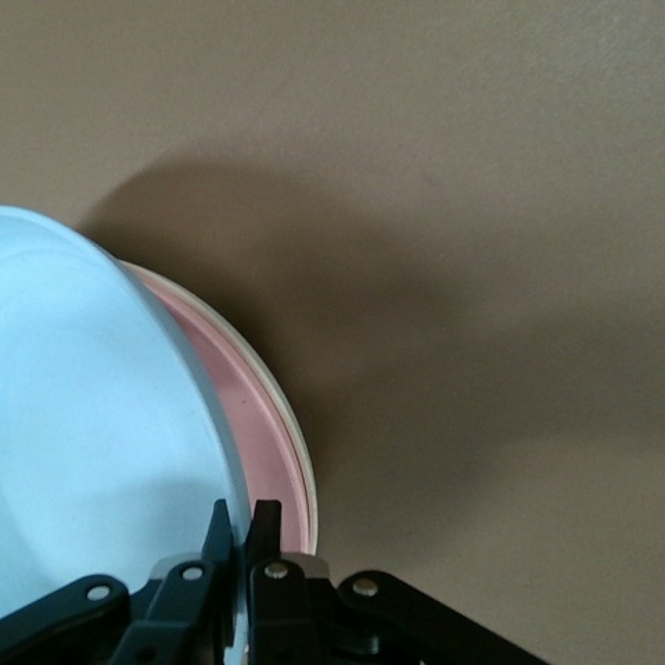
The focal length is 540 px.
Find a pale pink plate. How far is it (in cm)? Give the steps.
Position in the image: (252, 416)
Opposite edges: (181, 286), (316, 542)
Size in the image = √((316 − 181)² + (542 − 286)²) = 289 px
True size ≈ 10.8 cm
Distance from the camera = focal length × true size / size in the image = 540 × 10.8 / 289 = 20.2 cm
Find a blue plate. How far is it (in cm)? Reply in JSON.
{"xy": [45, 430], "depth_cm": 22.1}
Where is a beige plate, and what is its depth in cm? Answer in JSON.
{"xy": [304, 464], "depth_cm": 19.8}
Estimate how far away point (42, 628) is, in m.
0.098
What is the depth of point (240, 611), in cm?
13.2
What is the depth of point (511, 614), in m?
0.199
